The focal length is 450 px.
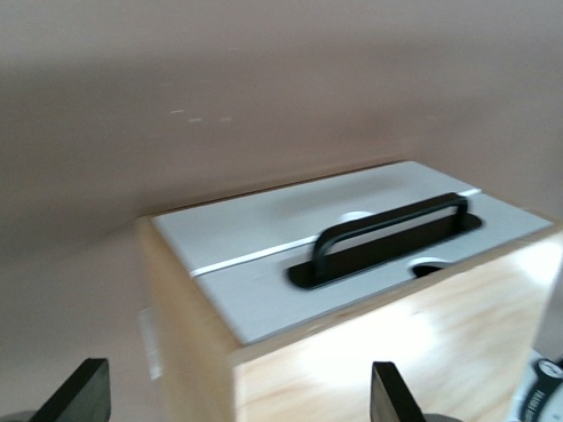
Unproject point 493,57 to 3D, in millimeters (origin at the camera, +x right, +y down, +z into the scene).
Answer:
(279, -202, 583)

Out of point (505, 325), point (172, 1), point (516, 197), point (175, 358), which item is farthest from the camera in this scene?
point (516, 197)

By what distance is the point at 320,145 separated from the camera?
1.598 feet

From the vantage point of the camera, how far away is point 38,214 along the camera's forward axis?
35.4 centimetres

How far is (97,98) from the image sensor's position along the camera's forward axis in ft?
1.12

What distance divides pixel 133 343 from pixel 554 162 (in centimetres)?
75.4

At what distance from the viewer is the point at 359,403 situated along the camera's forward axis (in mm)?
333

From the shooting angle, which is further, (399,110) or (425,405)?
(399,110)

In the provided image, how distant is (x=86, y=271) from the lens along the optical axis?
0.40 m

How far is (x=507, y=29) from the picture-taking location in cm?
57.4

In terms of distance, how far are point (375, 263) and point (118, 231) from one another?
228 mm

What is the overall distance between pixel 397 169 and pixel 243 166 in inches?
7.27

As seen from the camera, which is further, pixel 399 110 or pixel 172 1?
pixel 399 110

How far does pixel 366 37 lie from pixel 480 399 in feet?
1.29

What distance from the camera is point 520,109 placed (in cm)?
66.5

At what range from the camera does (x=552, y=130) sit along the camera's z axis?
0.74m

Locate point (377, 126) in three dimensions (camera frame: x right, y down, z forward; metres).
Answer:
(0.111, -0.099, 0.520)

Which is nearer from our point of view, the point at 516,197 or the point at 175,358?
the point at 175,358

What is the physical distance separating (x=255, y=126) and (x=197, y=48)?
95mm

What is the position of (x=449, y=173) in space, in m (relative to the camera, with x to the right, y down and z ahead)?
(0.237, -0.054, 0.633)

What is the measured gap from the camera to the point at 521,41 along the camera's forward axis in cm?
60.0

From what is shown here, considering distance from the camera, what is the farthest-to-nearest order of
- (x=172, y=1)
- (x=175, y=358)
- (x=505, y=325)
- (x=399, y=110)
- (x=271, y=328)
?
(x=399, y=110), (x=505, y=325), (x=175, y=358), (x=172, y=1), (x=271, y=328)

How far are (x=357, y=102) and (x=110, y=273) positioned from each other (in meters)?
0.31
